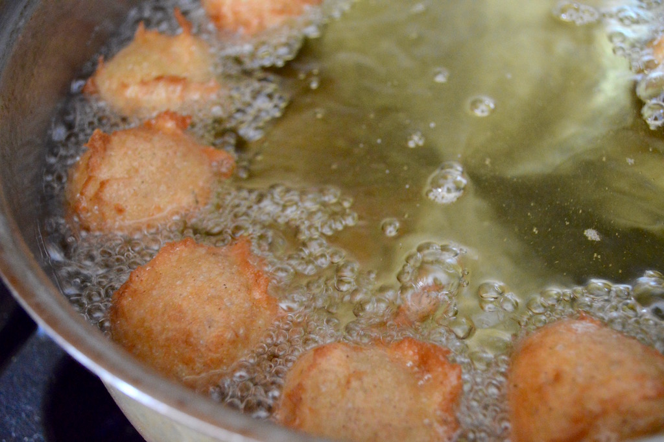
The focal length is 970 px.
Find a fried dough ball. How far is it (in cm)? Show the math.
Location: (193, 309)
Edge pixels: (113, 337), (268, 284)
Size in pixels = sqrt((268 - 113)^2 + (337 - 284)^2) = 164 px
Physical size ≈ 3.9 cm
Distance from the camera = focal length * physical size / size in pixels = 970 * 3.9 / 164 = 23.1 cm
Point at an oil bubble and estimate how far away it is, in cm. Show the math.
Location: (447, 184)
Edge pixels: (432, 200), (462, 165)
Size in pixels = sqrt((462 - 432)^2 + (200 - 165)^2) = 46 px
Physical size ≈ 1.3 cm
Distance from the camera = focal length * physical size / size in pixels = 970 * 1.3 / 46 = 27.4 cm
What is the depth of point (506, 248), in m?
0.256
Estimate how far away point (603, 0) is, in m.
0.315
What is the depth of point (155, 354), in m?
0.226
